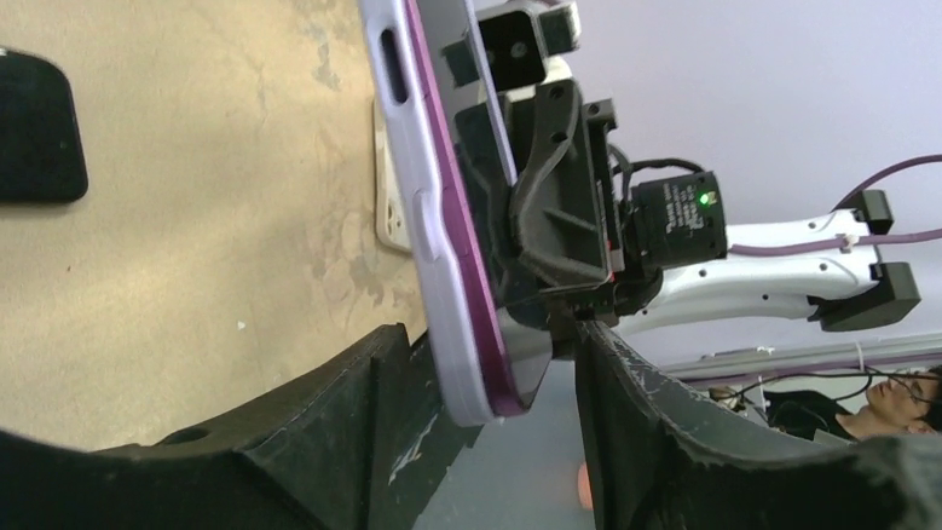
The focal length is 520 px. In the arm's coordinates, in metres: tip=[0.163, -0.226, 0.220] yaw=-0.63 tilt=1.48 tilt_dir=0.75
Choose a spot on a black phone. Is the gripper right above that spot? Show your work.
Black phone: pixel (44, 178)
Going straight down, the gripper lands at: (63, 406)
Error right in the picture ≈ -0.048 m
Error up in the picture ≈ 0.090 m
Picture right, in the arm's axes = (cos(yaw), sin(yaw)) = (cos(-0.63), sin(-0.63)) = (0.808, -0.589)
Picture up, in the arm's axes = (-sin(yaw), cos(yaw)) = (0.589, 0.808)
Move = error right · picture right + error up · picture up = -0.048 · (0.808, -0.589) + 0.090 · (0.589, 0.808) = (0.014, 0.101) m
Goal = tip + move = (0.163, -0.226) + (0.014, 0.101) = (0.177, -0.125) m
Distance to move = √(0.014² + 0.101²) = 0.102 m
Lined up (within 0.02 m)? 0.102 ≥ 0.02, so no
